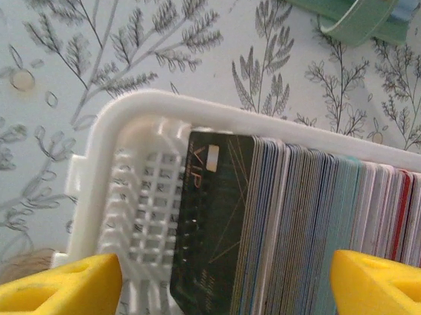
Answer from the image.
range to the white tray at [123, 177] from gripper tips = 7.2 cm.
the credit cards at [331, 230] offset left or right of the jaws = Right 4.2 cm.
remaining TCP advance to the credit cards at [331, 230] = 2.2 cm.
